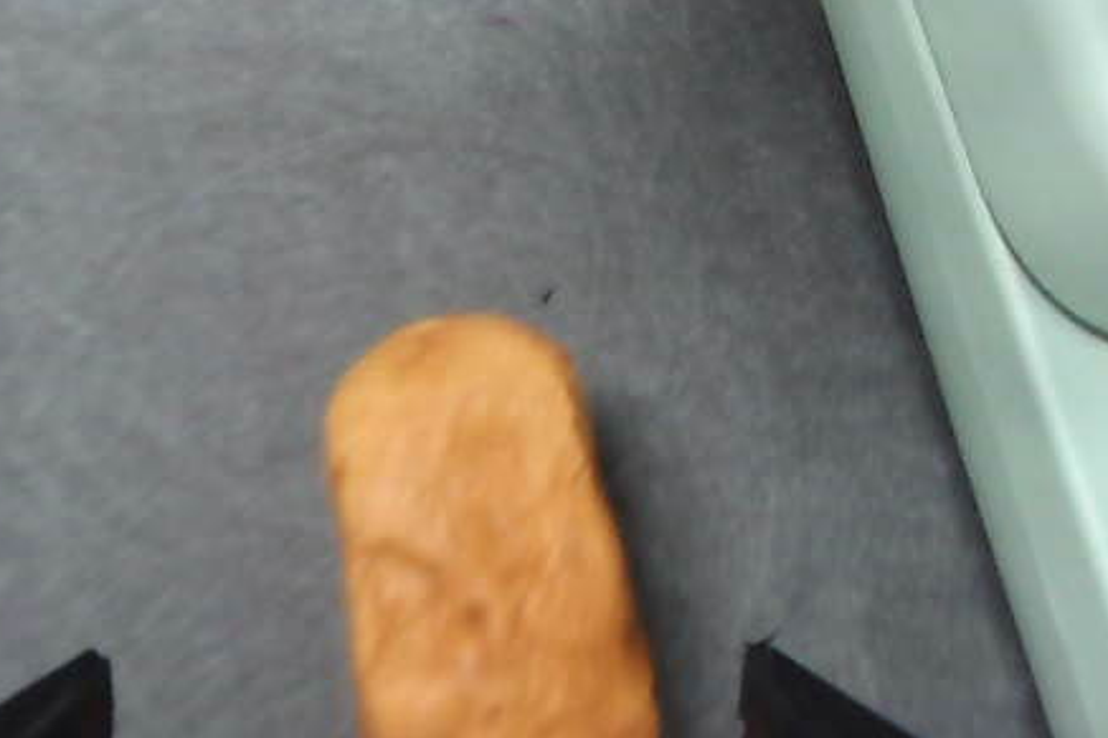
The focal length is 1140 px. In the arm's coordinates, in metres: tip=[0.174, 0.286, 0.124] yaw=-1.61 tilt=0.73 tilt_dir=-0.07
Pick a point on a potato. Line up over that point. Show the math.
Potato: at (488, 582)
Going straight down, the gripper lands at: (415, 735)
Error right in the picture: about 0.011 m
Error up in the picture: about 0.024 m
Picture right, in the arm's axes = (cos(yaw), sin(yaw)) = (cos(-1.61), sin(-1.61)) = (-0.039, -0.999)
Picture up, in the arm's axes = (-sin(yaw), cos(yaw)) = (0.999, -0.039)
Move = error right * picture right + error up * picture up = 0.011 * (-0.039, -0.999) + 0.024 * (0.999, -0.039) = (0.024, -0.012) m
Target = tip + move = (0.174, 0.286) + (0.024, -0.012) = (0.198, 0.274) m
Length of the move = sqrt(0.024^2 + (-0.012)^2) = 0.027 m
Lined up before the move (within 0.02 m)? 0.027 >= 0.02, so no
